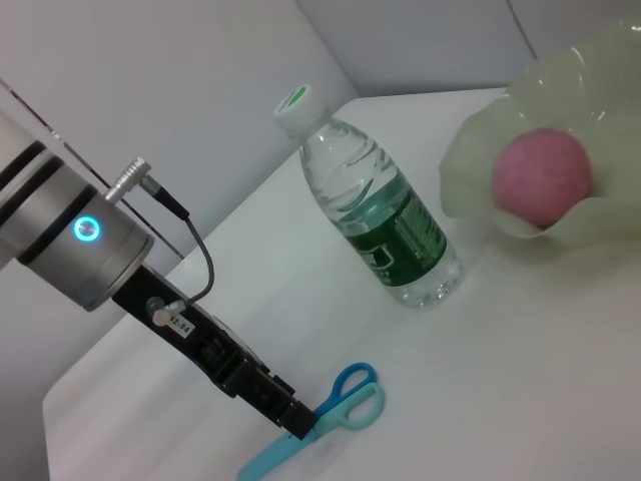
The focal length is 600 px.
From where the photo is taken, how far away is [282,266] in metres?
0.640

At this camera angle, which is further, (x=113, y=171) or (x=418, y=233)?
(x=113, y=171)

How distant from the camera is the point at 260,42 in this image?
2.817 ft

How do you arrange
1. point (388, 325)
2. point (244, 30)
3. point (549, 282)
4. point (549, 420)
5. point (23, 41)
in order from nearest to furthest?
point (549, 420) < point (549, 282) < point (388, 325) < point (23, 41) < point (244, 30)

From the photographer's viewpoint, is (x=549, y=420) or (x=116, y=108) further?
(x=116, y=108)

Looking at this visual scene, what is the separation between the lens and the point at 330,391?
0.441 m

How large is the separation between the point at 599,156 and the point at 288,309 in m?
0.291

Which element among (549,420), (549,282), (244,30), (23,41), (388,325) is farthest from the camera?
(244,30)

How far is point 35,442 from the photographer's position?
817 mm

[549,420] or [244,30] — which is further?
[244,30]

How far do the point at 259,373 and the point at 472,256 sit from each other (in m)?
0.189

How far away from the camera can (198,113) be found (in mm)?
841

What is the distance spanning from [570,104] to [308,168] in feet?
0.737

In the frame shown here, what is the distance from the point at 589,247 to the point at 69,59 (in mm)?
648

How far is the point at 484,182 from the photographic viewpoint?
46.0cm

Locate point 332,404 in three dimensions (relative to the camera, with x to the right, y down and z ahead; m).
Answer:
(0.003, 0.112, 0.419)

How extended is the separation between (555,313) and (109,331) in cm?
62.0

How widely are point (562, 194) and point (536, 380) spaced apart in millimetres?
126

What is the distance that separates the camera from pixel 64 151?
78.0 cm

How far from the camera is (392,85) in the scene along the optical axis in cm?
83.2

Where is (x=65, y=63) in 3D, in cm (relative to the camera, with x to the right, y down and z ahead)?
(-32.2, -22.0, 75.4)

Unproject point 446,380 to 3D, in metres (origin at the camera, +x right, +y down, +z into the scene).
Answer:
(0.074, 0.086, 0.380)

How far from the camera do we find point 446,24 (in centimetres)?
63.4
